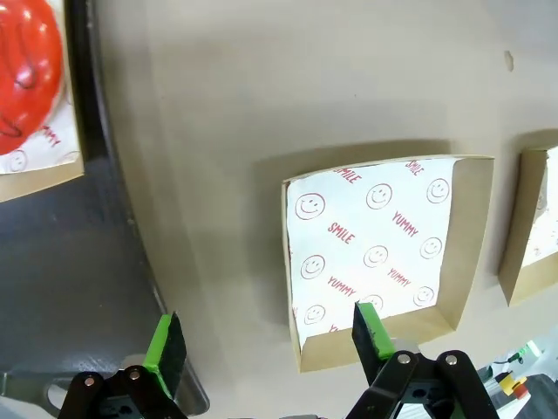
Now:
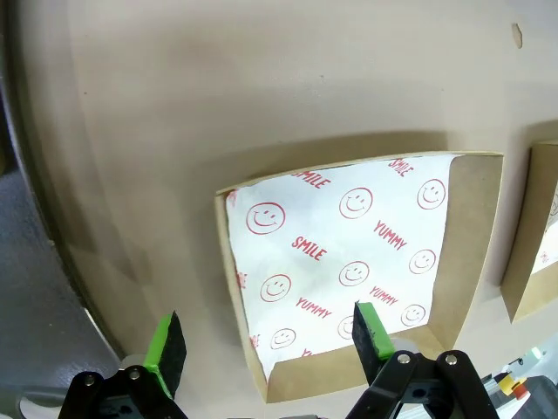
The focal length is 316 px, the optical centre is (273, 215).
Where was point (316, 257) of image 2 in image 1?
[346, 241]
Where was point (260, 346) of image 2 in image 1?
[298, 318]
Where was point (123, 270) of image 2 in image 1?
[183, 250]
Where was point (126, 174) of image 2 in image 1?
[196, 167]
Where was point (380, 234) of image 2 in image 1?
[397, 223]
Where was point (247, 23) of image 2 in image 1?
[300, 51]
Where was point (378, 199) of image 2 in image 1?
[396, 193]
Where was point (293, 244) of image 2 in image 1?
[329, 229]
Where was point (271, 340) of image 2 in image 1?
[305, 315]
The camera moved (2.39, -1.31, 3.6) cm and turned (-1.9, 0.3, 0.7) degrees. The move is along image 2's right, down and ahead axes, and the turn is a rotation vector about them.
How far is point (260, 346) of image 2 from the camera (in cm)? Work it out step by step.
Same point in image 1: (298, 318)
Lens distortion: too large to triangulate
Depth ≈ 17.7 cm
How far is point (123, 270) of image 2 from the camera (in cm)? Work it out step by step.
Same point in image 1: (183, 250)
Lens distortion: too large to triangulate
Depth ≈ 15.7 cm
